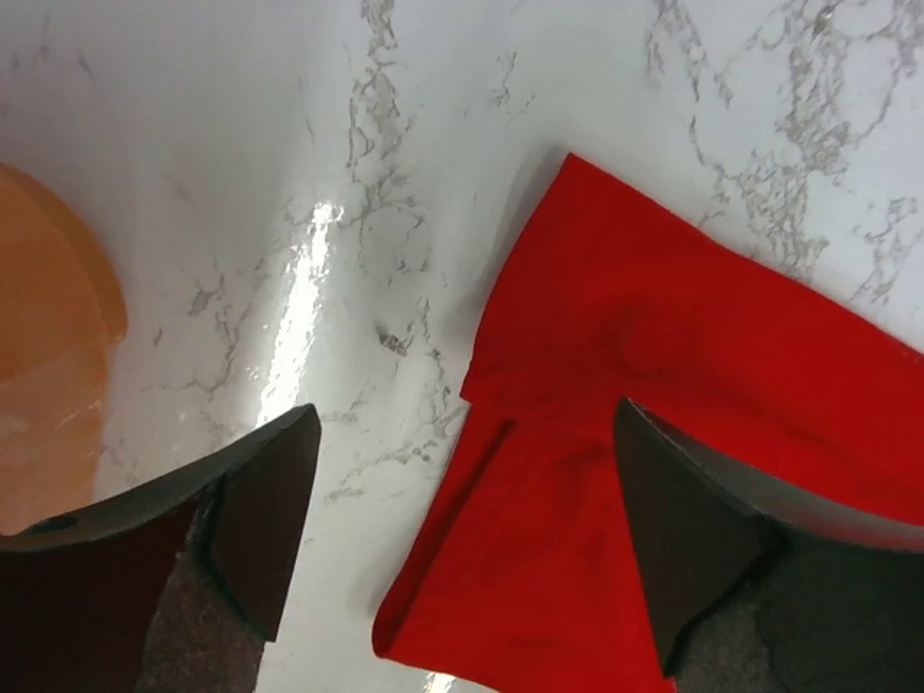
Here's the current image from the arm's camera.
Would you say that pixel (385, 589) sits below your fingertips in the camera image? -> Yes.
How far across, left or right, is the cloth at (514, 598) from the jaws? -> 2.1 cm right.
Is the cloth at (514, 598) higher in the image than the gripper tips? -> No.
